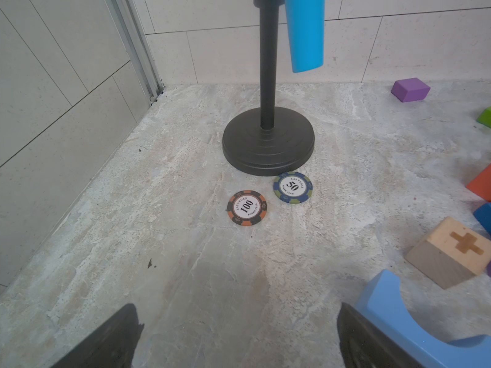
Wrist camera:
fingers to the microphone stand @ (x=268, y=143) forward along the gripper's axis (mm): 174
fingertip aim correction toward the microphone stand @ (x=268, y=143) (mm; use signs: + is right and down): [+36, -29]
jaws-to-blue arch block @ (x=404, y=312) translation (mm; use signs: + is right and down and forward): [+94, +19, +12]
